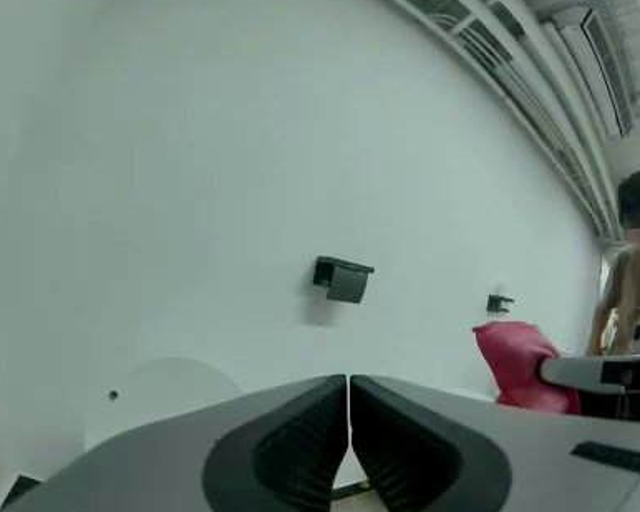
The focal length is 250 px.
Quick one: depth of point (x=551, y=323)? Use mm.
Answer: 1764 millimeters
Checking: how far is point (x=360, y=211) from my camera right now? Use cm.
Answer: 90.4 centimeters
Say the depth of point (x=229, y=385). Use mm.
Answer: 456 millimeters
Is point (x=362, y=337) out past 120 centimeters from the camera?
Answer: Nope
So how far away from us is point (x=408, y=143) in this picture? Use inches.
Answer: 39.2 inches
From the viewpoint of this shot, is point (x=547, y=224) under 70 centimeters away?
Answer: Nope
